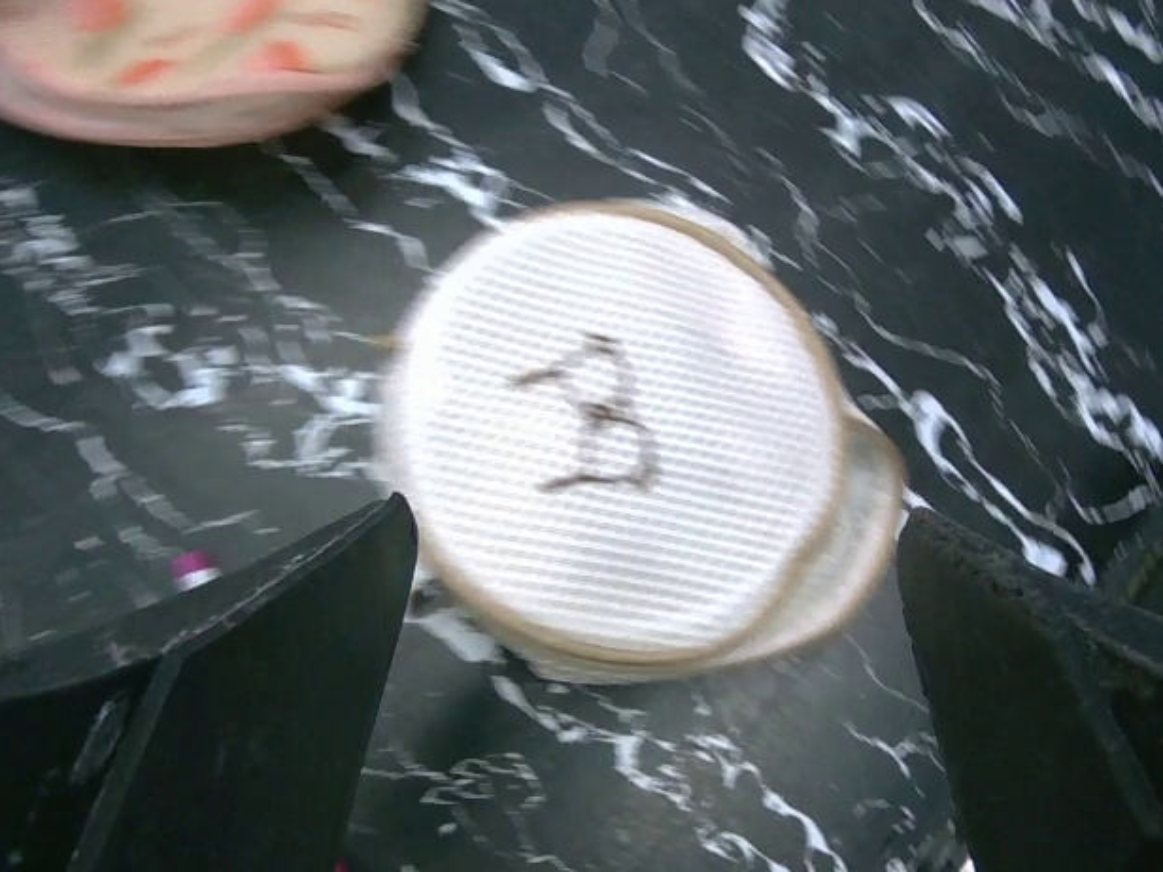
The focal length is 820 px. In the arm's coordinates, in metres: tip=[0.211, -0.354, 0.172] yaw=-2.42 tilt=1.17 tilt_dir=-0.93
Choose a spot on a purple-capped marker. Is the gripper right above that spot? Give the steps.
Purple-capped marker: pixel (189, 561)
Going straight down, the gripper lands at: (592, 589)
Offset right in the image ≈ -0.138 m
Offset up in the image ≈ 0.011 m
Image right, in the arm's axes = (cos(yaw), sin(yaw)) = (cos(-2.42), sin(-2.42)) = (-0.751, -0.661)
Image up, in the arm's axes = (-sin(yaw), cos(yaw)) = (0.661, -0.751)
Move = offset right · image right + offset up · image up = -0.138 · (-0.751, -0.661) + 0.011 · (0.661, -0.751) = (0.111, 0.083) m
New position = tip + move = (0.211, -0.354) + (0.111, 0.083) = (0.322, -0.271) m
Distance to move = √(0.111² + 0.083²) = 0.139 m
Lined up (within 0.02 m)? 0.139 ≥ 0.02, so no
